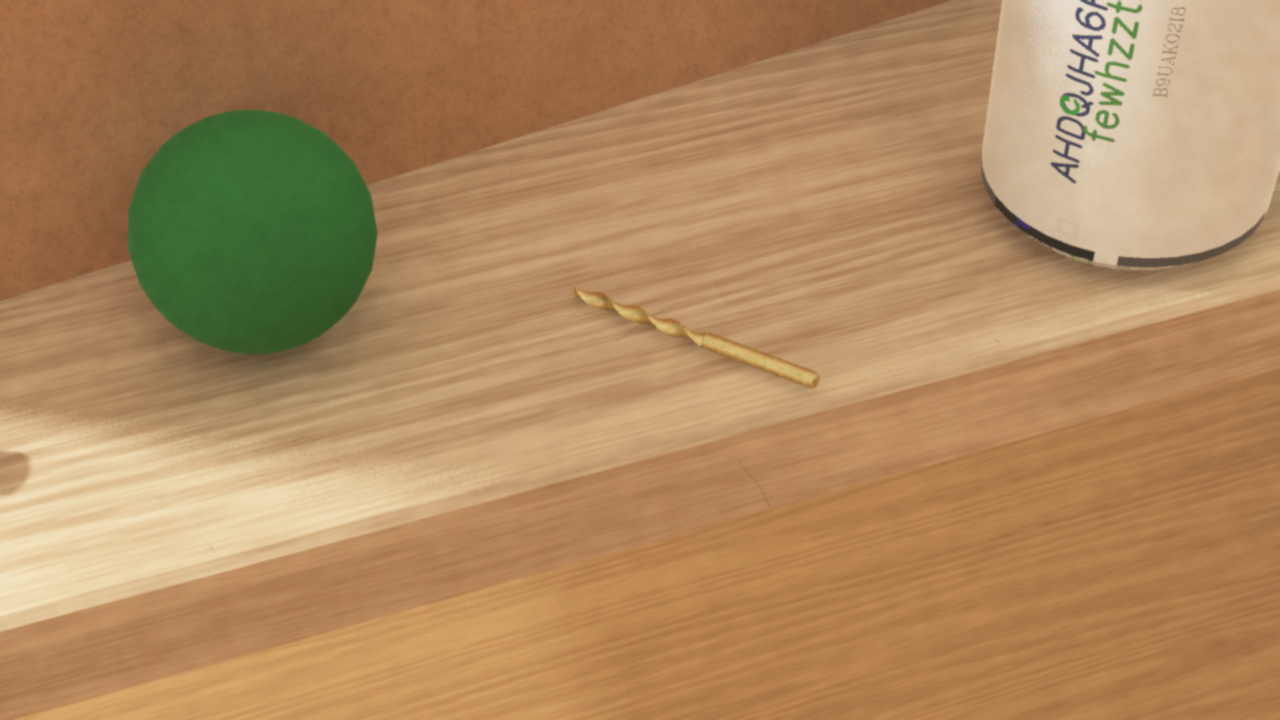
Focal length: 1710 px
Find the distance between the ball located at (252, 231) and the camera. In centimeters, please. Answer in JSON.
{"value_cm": 33.0}
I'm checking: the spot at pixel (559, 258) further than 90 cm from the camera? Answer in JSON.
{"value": false}
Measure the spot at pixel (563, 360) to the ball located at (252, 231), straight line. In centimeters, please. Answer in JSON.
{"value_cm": 7.1}
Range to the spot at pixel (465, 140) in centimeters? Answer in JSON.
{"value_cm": 41.2}
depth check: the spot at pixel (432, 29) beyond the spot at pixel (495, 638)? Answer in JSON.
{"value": false}
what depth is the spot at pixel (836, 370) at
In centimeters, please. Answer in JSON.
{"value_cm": 35.7}
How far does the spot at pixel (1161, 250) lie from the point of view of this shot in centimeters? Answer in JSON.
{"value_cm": 36.5}
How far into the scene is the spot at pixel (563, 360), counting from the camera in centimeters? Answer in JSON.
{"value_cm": 36.1}
